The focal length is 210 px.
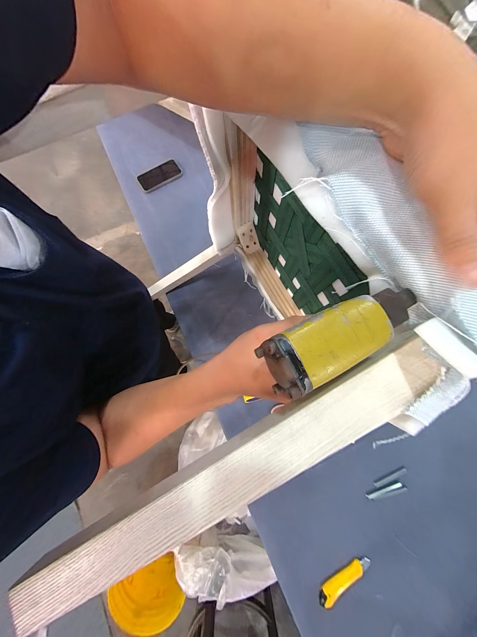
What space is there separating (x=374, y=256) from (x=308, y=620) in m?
0.905

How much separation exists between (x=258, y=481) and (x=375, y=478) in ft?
2.274

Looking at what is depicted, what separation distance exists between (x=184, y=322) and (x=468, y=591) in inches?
40.94

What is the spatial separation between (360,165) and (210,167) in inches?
12.40

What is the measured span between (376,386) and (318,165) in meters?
0.209

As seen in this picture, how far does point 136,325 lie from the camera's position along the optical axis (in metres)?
0.398

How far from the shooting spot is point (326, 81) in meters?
0.154

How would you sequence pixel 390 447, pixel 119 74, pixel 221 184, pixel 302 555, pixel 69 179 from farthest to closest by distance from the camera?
1. pixel 69 179
2. pixel 390 447
3. pixel 302 555
4. pixel 221 184
5. pixel 119 74

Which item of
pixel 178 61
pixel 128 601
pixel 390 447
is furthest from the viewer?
pixel 128 601

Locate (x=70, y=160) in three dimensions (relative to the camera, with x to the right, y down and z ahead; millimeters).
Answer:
(-1290, -1218, 1644)

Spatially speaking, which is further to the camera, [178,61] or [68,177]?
[68,177]

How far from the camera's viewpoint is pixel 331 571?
56.6 cm

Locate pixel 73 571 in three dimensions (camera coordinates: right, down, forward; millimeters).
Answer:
(-113, 173, 147)

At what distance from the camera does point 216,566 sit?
854 mm

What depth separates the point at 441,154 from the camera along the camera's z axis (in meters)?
0.145

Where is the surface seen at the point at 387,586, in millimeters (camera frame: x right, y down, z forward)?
(387, 699, 557)

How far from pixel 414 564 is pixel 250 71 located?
104.4cm

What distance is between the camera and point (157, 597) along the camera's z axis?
912 millimetres

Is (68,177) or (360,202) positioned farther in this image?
(68,177)

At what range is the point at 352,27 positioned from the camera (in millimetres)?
135

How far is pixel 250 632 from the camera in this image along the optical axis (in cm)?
120.4

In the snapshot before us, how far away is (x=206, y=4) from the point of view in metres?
0.146

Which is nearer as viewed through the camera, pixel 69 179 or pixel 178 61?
pixel 178 61
